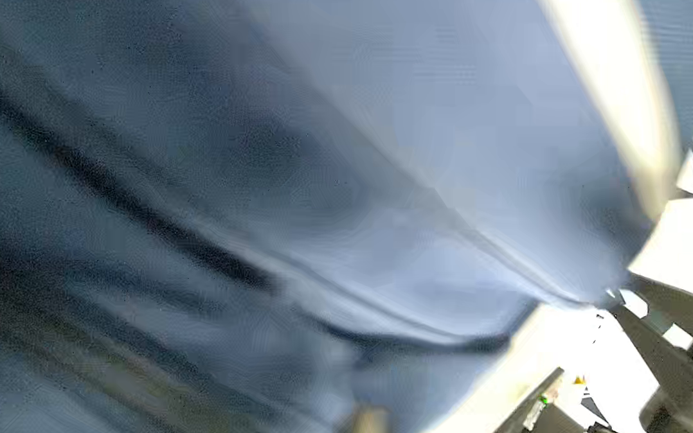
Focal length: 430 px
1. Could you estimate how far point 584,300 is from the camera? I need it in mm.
172 millimeters.
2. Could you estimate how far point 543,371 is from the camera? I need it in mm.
528 millimeters.
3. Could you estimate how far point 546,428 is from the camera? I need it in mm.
513 millimeters.
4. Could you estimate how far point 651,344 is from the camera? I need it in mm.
158 millimeters.
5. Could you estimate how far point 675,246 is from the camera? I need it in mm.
637 millimeters.
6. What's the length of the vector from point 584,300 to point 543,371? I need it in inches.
16.4 inches.
